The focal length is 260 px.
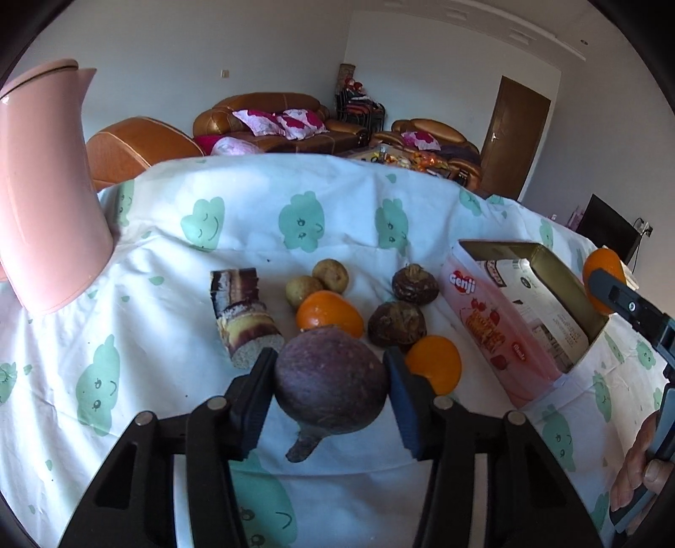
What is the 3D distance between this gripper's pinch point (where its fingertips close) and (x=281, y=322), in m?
0.05

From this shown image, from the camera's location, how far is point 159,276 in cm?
17.4

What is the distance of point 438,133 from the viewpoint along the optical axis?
119.73 inches

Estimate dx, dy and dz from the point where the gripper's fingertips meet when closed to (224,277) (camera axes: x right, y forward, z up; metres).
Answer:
(-0.065, 0.020, 0.042)

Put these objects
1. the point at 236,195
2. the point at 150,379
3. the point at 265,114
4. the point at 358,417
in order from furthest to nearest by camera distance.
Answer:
the point at 265,114 → the point at 236,195 → the point at 150,379 → the point at 358,417

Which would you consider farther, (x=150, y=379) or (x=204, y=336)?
(x=204, y=336)

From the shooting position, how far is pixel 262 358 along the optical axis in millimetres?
103

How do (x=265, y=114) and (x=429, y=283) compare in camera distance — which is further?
(x=265, y=114)

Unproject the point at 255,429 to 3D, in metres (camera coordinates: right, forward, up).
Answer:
(-0.026, 0.079, -0.050)

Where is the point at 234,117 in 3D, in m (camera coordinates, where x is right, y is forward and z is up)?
(-0.856, 1.826, 1.534)

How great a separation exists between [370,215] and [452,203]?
0.11 meters

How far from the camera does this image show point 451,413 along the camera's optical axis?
0.233ft

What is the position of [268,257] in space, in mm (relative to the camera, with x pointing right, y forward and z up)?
(-54, 222, 27)

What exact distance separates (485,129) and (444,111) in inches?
28.24

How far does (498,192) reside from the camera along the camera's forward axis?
3.47 metres

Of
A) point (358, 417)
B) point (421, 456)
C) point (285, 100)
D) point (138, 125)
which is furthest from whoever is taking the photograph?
point (285, 100)

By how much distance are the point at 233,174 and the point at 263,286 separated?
127 millimetres

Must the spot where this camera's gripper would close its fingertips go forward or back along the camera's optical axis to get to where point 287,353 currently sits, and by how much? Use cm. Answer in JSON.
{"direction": "back", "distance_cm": 2.9}

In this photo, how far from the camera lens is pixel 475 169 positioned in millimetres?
2677

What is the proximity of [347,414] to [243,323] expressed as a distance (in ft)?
0.24

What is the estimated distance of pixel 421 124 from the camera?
3110 mm

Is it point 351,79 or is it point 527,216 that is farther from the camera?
point 351,79

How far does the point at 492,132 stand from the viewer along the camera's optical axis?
2949 millimetres

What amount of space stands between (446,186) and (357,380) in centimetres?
26.6

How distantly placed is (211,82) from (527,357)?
2.88 meters

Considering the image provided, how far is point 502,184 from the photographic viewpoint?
11.028 feet

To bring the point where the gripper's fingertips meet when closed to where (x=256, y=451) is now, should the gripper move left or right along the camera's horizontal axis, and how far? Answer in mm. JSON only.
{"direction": "left", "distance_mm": 37}
